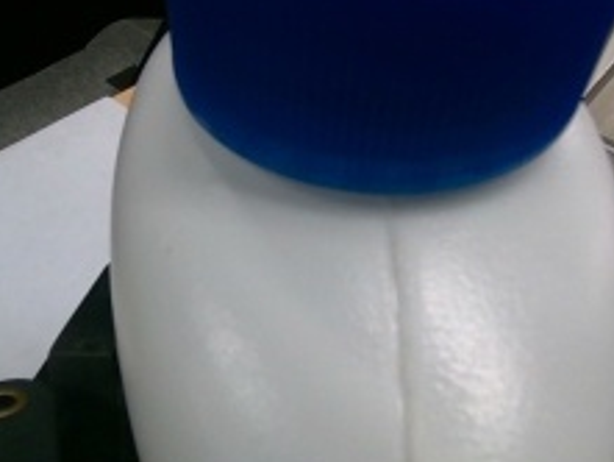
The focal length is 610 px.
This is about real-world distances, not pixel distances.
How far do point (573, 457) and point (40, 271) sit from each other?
42.1cm

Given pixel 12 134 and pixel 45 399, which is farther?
pixel 12 134

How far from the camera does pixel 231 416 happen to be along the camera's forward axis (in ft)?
0.203

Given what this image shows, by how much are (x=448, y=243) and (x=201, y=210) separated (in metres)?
0.029

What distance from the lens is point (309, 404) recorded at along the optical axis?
0.202 ft

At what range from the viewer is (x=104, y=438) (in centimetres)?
7.5

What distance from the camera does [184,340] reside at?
0.066 meters

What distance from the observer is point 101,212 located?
0.465 meters

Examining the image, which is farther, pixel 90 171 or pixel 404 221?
pixel 90 171

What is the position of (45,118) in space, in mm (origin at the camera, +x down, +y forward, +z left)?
(-282, 1484, 656)

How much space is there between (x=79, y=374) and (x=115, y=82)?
5.410 feet

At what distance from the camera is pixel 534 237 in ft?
0.236

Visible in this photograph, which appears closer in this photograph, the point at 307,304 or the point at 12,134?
the point at 307,304

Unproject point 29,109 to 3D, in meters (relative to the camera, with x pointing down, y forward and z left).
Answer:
(-0.307, 1.497, 0.705)

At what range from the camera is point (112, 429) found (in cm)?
7.5

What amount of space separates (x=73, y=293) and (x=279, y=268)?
383 millimetres

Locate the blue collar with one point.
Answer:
(390,48)

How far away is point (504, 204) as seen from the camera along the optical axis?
73mm
